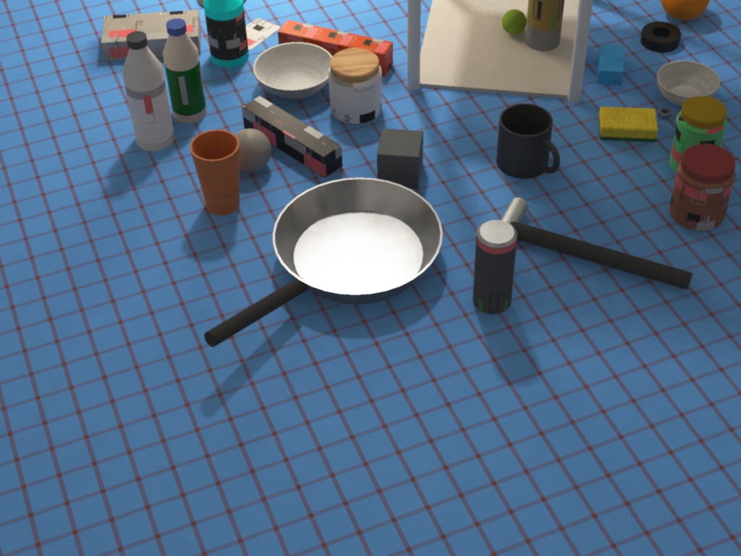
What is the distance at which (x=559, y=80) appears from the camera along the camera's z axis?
2.014 metres

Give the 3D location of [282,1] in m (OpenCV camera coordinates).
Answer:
(-0.161, -0.507, 2.214)

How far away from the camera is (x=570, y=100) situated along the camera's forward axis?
198.1 cm

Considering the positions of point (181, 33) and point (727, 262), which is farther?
point (181, 33)

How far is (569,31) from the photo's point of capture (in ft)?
6.936

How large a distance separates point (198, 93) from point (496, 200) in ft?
1.680

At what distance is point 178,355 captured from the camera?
1.614 metres

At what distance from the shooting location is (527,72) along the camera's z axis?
2.033m

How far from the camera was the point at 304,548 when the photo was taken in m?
1.402

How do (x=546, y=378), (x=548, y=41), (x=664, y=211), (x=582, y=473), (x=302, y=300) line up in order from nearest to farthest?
(x=582, y=473) < (x=546, y=378) < (x=302, y=300) < (x=664, y=211) < (x=548, y=41)

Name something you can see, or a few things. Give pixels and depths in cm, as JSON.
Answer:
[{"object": "bottle", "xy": [184, 74], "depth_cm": 189.7}, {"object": "jar", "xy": [355, 86], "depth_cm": 189.5}]

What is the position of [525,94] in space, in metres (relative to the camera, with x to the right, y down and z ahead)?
(0.256, -0.303, 1.998)

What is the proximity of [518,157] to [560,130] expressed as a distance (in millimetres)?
145

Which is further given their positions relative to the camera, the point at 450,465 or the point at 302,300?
the point at 302,300

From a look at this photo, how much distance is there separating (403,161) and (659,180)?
0.394 metres

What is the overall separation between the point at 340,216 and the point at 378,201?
61 millimetres

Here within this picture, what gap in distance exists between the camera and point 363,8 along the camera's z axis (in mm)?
2191

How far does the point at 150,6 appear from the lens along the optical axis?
7.247 feet
